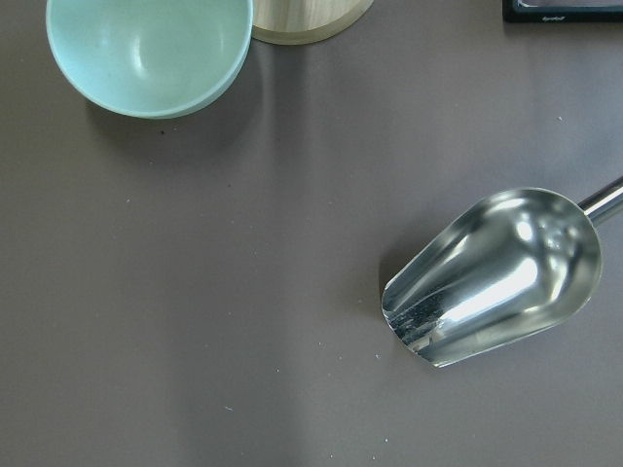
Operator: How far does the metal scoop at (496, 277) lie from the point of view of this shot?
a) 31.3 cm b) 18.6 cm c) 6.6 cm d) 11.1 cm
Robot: a)
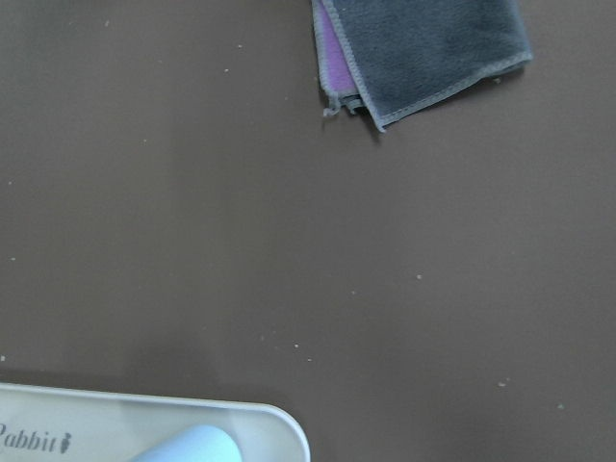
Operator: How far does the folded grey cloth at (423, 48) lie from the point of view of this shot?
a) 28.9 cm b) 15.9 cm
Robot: a)
